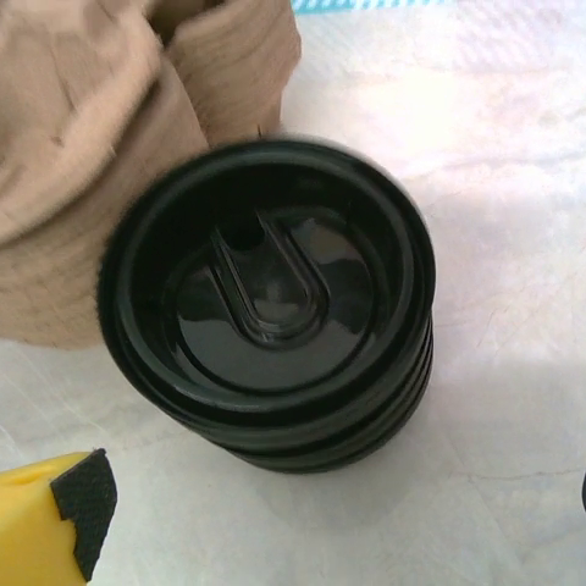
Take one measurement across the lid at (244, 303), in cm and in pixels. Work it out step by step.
Physical size: about 8.5 cm
Opposite edges: (99, 298), (428, 310)
Size in the image = sqrt((428 - 99)^2 + (310 - 298)^2) = 329 px
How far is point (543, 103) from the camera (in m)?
0.27
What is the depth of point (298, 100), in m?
0.30
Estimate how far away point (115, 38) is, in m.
0.16
